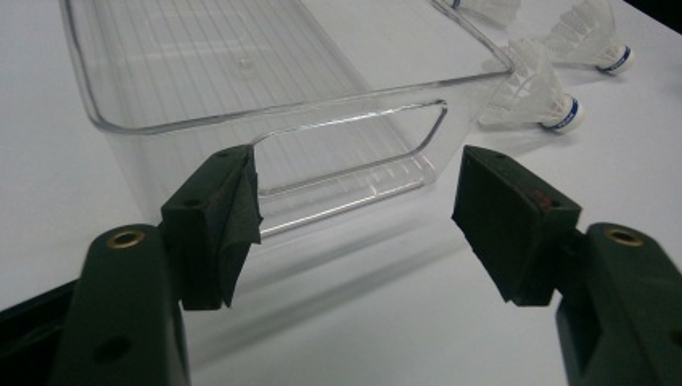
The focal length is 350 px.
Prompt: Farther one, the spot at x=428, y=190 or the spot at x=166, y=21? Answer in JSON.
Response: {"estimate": "spot at x=166, y=21"}

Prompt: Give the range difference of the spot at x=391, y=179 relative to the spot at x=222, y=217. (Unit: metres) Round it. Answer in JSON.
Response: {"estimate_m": 0.12}

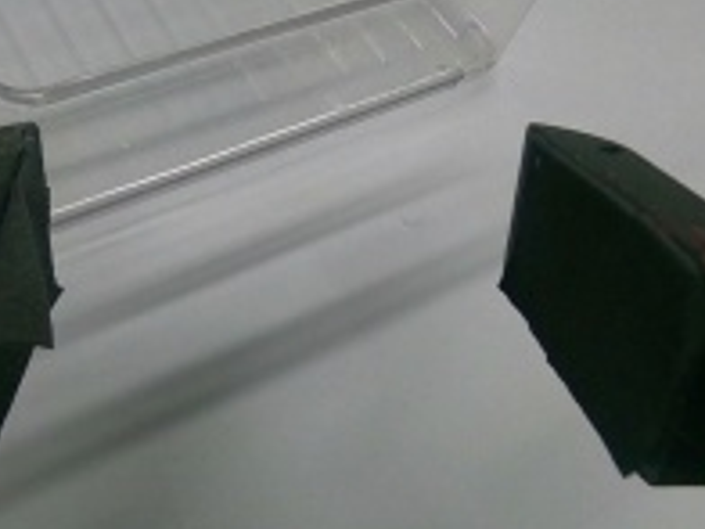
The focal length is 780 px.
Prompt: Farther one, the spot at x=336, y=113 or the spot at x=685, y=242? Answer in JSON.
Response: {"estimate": "spot at x=336, y=113"}

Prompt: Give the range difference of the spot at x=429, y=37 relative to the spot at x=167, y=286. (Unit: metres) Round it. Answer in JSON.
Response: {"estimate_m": 0.04}

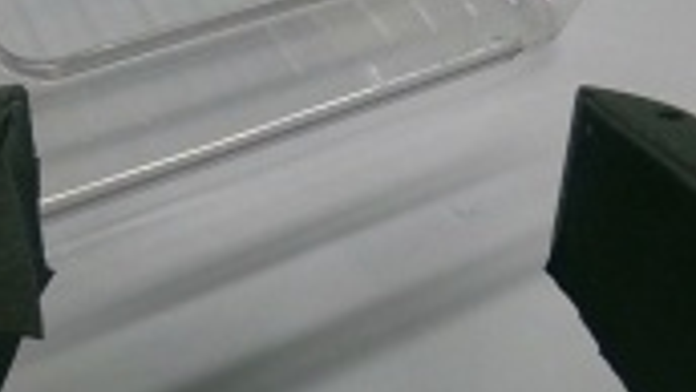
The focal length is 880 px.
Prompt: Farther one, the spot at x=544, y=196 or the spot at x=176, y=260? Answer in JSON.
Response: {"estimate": "spot at x=544, y=196"}

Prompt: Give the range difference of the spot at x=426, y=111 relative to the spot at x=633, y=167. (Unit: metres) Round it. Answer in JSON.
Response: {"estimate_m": 0.08}

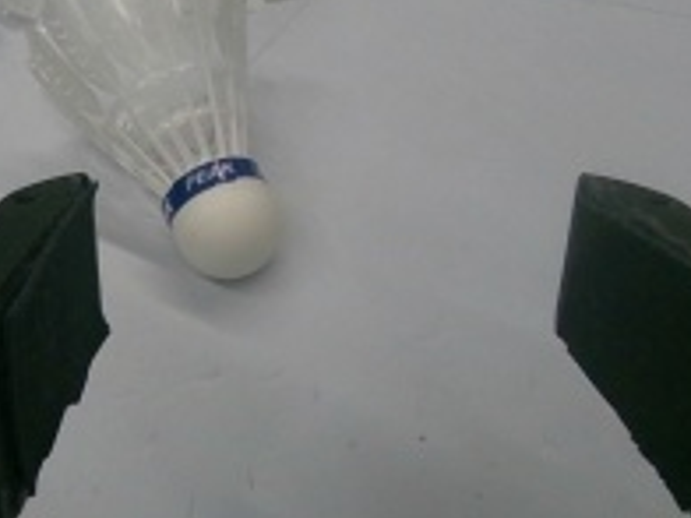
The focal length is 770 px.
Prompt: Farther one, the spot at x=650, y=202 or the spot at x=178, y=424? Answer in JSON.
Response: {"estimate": "spot at x=178, y=424"}

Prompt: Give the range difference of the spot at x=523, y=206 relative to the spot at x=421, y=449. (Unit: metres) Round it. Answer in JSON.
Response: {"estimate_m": 0.04}

